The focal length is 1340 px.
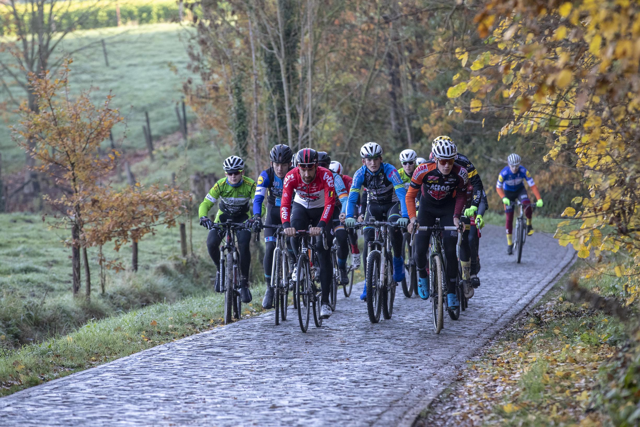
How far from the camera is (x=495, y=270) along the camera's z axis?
2895cm

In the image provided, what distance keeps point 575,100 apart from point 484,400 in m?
3.08

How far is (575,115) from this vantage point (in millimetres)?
12094

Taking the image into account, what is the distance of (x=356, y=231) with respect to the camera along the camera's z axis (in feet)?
85.7

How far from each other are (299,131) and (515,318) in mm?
19815

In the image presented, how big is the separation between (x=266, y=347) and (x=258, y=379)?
2977mm

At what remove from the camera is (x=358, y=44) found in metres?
56.5

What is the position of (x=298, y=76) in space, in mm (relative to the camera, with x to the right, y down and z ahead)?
(-628, -3958, 38875)

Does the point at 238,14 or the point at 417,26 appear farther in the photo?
the point at 417,26

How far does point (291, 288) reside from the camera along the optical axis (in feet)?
59.2

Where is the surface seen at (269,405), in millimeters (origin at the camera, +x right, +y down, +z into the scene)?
(-411, 1566, 10945)

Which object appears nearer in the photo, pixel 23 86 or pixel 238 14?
pixel 238 14

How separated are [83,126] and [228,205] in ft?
22.2

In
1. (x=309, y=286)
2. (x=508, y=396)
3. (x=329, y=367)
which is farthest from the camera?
(x=309, y=286)

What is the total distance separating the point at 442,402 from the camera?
1111cm

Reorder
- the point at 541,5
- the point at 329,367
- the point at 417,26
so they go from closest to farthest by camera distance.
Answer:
1. the point at 541,5
2. the point at 329,367
3. the point at 417,26

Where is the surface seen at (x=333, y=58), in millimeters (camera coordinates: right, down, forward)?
(574, -6433, 55625)

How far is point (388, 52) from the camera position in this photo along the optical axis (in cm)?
5328

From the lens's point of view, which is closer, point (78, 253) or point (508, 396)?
point (508, 396)

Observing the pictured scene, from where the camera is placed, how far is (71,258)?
102 ft

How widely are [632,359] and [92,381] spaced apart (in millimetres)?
5972

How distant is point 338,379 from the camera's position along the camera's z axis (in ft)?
41.2

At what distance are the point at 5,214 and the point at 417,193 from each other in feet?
138
